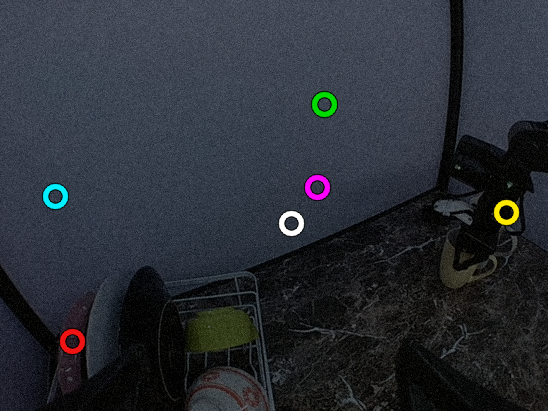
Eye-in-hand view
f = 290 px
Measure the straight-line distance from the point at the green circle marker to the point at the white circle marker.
Taking depth into account, the point at the green circle marker and the point at the white circle marker are 265 millimeters apart.
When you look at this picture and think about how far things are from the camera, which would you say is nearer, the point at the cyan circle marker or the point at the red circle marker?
Of the point at the cyan circle marker and the point at the red circle marker, nearest the camera position is the point at the red circle marker.
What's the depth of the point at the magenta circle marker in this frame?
The depth of the point at the magenta circle marker is 637 millimeters.
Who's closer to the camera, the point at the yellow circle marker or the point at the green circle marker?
Between the point at the yellow circle marker and the point at the green circle marker, the one closer to the camera is the point at the yellow circle marker.
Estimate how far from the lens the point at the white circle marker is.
The distance between the lens and the point at the white circle marker is 648 millimeters.
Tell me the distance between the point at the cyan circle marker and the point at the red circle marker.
The distance separating the point at the cyan circle marker and the point at the red circle marker is roughly 255 millimeters.
